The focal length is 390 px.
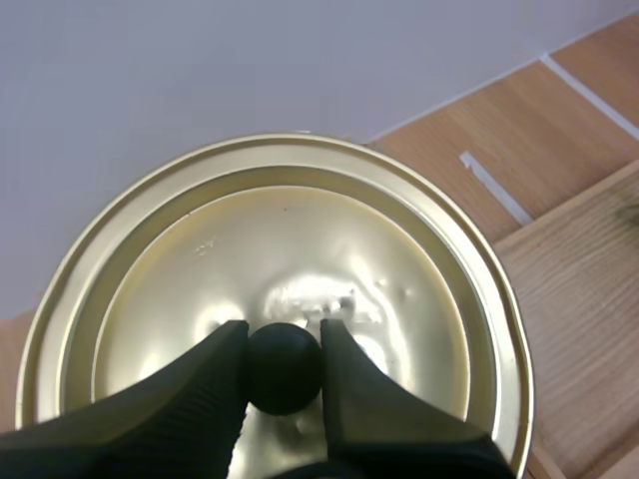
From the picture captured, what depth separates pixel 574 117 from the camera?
39.0 cm

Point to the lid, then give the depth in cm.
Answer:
[399,259], 16.6 cm

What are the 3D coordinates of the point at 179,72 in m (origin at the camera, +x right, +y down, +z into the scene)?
(-0.080, -0.091, 0.210)

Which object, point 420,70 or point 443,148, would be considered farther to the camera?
point 443,148

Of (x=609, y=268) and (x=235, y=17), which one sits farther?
(x=609, y=268)

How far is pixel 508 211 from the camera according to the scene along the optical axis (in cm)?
34.2

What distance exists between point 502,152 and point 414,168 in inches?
3.49

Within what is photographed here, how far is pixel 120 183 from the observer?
0.249 m

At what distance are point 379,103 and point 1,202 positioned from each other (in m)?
0.272

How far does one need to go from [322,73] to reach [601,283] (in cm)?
26.7

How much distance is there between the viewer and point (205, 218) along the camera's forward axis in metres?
0.167

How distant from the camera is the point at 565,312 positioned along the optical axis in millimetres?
293

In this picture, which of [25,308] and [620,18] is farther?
[620,18]

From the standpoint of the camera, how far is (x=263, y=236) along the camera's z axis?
0.546ft

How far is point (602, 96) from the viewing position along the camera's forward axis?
1.318ft

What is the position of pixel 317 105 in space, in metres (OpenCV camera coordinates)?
(-0.007, -0.099, 0.288)

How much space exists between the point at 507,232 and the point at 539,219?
2.9 centimetres

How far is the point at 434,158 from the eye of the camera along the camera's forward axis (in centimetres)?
36.8
